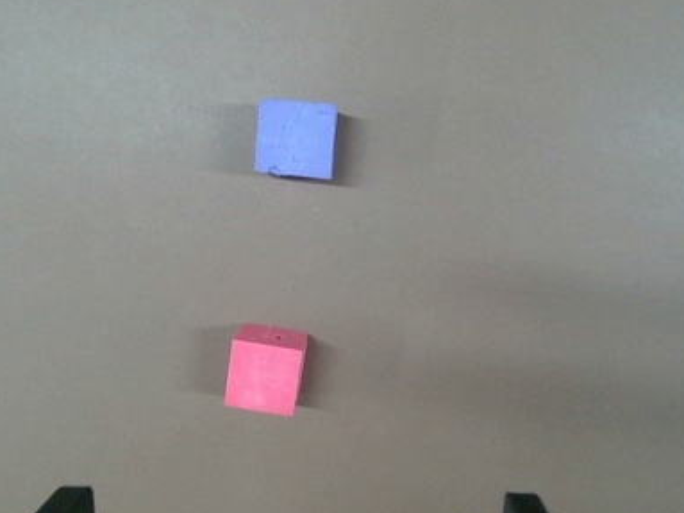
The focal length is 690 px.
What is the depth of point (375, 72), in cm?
60.0
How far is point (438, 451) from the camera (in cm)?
64.9
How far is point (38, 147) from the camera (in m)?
0.614
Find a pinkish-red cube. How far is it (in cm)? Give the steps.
Position in the image: (263, 372)
Opposite edges: (257, 412), (273, 326)
Size in pixels = sqrt((273 - 257)^2 + (412 - 326)^2) = 87 px
Physical size ≈ 7.7 cm
Depth = focal length * physical size / size in pixels = 690 * 7.7 / 87 = 61.1 cm
